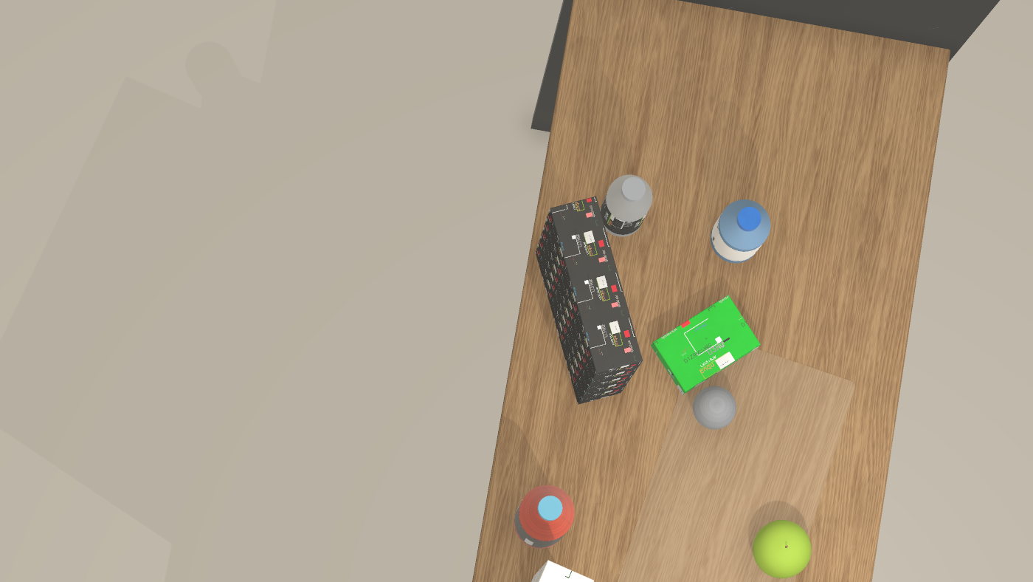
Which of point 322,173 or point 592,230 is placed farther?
point 322,173

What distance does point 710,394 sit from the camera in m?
3.632

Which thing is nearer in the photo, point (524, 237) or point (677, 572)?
point (677, 572)

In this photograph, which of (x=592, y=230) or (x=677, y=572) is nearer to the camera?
(x=592, y=230)

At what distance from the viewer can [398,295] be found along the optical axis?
4.580 metres

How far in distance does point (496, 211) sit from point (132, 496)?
0.755 m

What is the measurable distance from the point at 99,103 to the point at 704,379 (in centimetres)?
139.9

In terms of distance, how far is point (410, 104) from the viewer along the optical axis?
463.5 cm

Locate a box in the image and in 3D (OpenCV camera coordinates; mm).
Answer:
[705,344], at (248, 70, 3662)

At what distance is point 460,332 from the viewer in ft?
15.011

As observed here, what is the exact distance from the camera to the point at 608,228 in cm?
369.6

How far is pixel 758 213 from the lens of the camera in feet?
11.765

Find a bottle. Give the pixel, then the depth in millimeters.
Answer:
[544,516], 3443 millimeters

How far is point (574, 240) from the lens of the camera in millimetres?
3406

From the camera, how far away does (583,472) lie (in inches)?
144.04

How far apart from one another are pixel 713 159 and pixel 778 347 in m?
0.267

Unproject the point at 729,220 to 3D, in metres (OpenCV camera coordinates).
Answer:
(0.275, -0.091, 3.611)

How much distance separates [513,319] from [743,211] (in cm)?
105.2

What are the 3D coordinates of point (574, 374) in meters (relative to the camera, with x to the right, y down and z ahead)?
(0.075, 0.109, 3.622)
